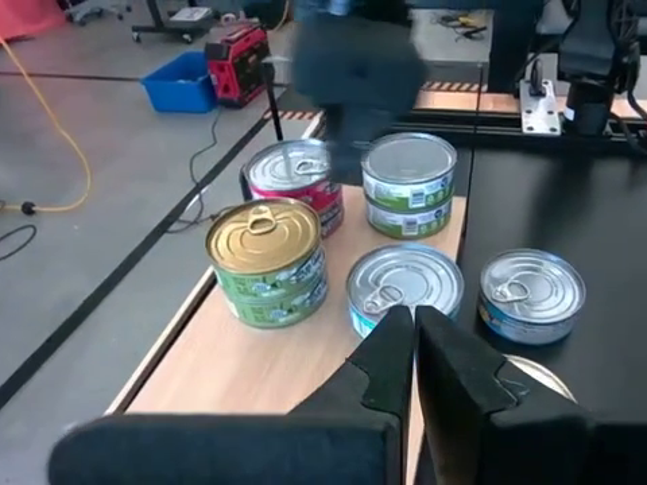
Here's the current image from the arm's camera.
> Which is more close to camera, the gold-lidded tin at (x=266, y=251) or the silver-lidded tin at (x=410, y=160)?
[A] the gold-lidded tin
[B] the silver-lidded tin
[A]
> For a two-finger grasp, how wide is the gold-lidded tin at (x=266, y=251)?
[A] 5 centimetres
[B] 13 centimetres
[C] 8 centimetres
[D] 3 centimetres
[C]
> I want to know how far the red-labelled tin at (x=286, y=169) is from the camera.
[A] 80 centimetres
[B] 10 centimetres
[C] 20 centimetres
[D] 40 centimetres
[D]
